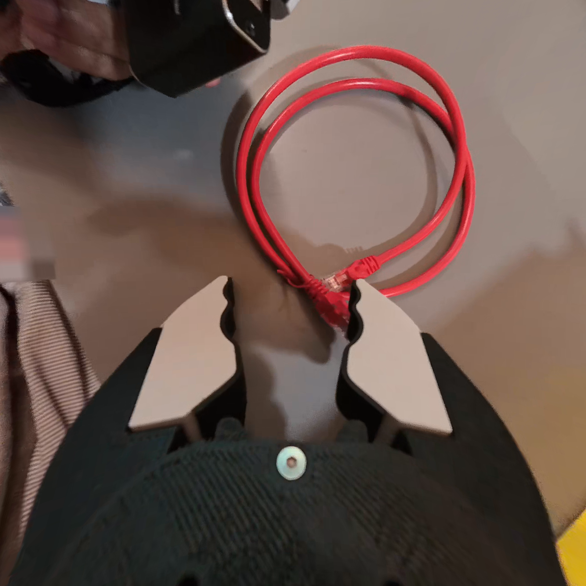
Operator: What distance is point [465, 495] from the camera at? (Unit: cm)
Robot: 4.9
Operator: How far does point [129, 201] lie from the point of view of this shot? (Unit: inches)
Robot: 5.9
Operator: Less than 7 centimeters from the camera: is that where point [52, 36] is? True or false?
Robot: False.
